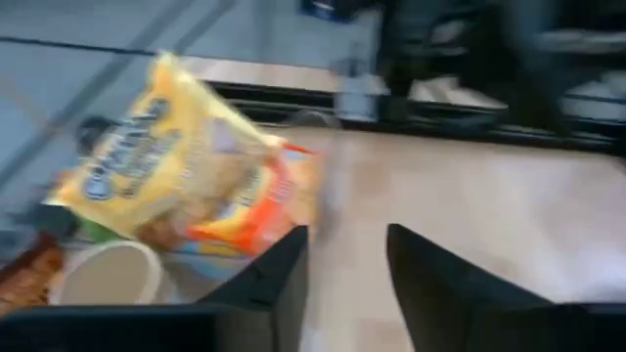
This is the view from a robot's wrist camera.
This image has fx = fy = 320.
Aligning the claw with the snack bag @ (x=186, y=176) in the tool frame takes 11.6 cm left and 3.1 cm down.
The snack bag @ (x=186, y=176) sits 18.9 cm from the gripper's fingertips.
